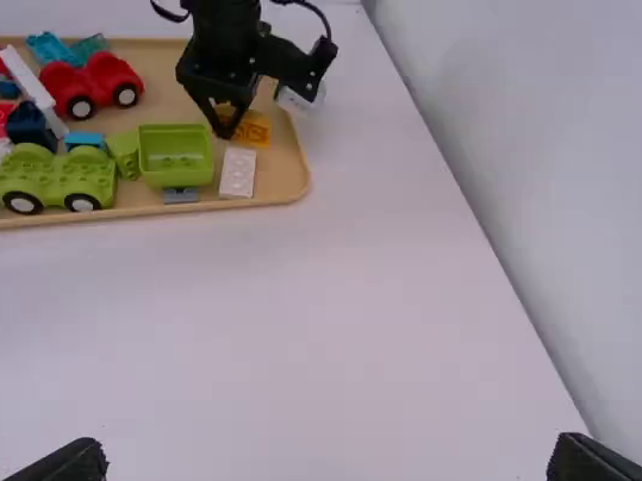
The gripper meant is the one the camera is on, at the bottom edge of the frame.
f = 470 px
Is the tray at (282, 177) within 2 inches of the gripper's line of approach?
No.

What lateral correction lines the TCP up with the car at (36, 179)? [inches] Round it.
Left by 10 inches.

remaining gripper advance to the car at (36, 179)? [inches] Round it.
Around 13 inches.

